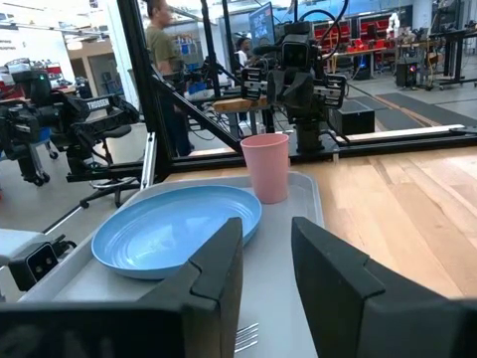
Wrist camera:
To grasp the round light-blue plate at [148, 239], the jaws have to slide left.
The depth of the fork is 29 centimeters.
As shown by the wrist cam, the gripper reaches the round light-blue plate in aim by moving down.
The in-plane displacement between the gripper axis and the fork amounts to 1 centimeter to the left and 18 centimeters down.
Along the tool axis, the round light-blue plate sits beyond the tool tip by 34 centimeters.
